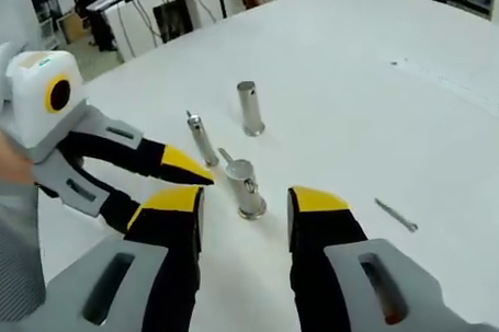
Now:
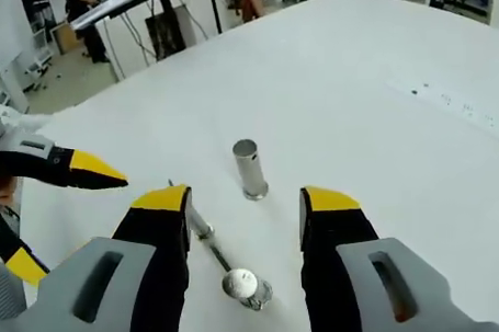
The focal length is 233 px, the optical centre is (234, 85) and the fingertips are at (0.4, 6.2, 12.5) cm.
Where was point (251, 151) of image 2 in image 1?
[250, 86]
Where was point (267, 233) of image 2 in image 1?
[262, 161]
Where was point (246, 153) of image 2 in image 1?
[246, 88]
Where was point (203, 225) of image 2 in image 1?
[211, 151]
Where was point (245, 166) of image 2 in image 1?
[245, 100]
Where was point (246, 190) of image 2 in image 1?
[245, 126]
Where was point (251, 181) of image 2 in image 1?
[250, 117]
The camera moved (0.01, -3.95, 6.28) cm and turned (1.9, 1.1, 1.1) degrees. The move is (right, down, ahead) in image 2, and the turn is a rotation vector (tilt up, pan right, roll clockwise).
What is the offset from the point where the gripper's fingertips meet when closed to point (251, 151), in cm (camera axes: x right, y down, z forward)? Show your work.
Match in image 1: (250, 86)
Lens distortion: small
With the camera's turn undone = (250, 86) rotated by (-1.9, -1.1, -1.1) degrees = (246, 93)
Shift in y = 93 - 151 = -58 px
Pixels from centre = 93 - 85 = 8 px
Depth = (focal length · move down - pixels from centre · move ahead) / shift = (233 · (-3.95) - 8 · 6.28) / (-58) = (-920.35 - 50.24) / (-58) = -970.59 / (-58) = 16.7 cm
Right of the camera ≈ 1.3 cm
Down from the camera ≈ 4.9 cm
From the fingertips = (right, down, depth) - fingertips = (1.3, 4.9, 16.7) - (0.4, 6.2, 12.5) = (0.9, -1.3, 4.2) cm
Is that point where the fingertips would close? no
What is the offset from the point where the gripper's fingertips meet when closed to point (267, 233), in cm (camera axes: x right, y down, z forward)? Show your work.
Match in image 1: (262, 161)
Lens distortion: too large to triangulate
Depth ≈ 16.9 cm
Right of the camera ≈ 2.8 cm
Down from the camera ≈ 12.8 cm
From the fingertips = (right, down, depth) - fingertips = (2.8, 12.8, 16.9) - (0.4, 6.2, 12.5) = (2.4, 6.6, 4.4) cm
Is that point where the fingertips would close? no
